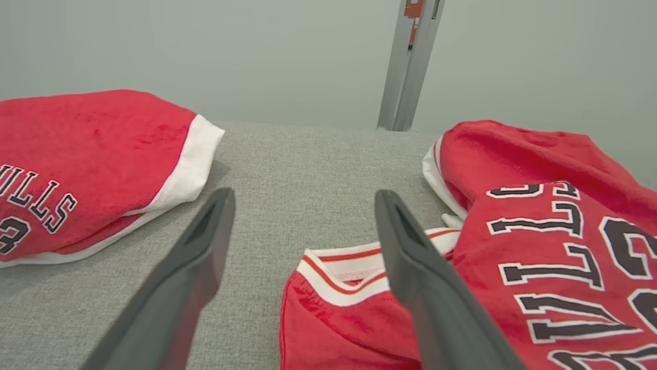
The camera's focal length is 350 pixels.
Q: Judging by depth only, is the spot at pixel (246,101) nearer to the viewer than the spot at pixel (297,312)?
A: no
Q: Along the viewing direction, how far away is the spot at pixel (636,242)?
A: 0.23 m
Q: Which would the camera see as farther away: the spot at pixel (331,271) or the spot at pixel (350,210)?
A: the spot at pixel (350,210)
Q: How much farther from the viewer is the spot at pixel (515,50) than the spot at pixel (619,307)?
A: 0.49 m
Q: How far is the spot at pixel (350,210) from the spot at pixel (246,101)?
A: 0.50 m
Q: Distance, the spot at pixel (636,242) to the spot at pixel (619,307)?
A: 0.05 m
